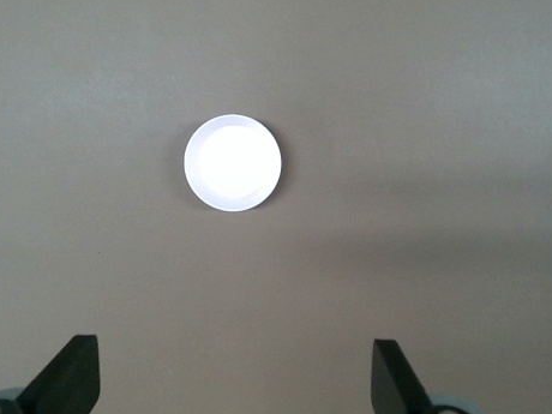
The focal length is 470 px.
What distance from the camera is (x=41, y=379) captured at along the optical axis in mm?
121

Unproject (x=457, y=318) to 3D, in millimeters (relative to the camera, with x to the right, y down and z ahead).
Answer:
(248, 152, 644)

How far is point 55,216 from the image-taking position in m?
0.624

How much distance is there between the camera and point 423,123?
0.609 meters

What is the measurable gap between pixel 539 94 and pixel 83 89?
59.7 cm

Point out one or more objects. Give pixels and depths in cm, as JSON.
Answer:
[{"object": "white bowl", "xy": [233, 162], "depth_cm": 61.1}]

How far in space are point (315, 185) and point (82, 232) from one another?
32.2cm

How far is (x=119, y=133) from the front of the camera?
2.000 ft

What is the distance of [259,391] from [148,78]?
0.454 meters

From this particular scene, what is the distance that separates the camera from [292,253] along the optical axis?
0.632 m

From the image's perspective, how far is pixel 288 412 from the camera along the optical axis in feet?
2.172

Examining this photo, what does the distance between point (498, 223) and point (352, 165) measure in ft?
0.695

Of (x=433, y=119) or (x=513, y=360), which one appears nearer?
(x=433, y=119)

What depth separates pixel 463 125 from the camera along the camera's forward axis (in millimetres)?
609

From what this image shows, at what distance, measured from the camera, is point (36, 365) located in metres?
0.653

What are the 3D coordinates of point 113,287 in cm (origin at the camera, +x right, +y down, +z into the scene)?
(-22.4, 11.0, 63.8)

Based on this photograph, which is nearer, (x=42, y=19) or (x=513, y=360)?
(x=42, y=19)
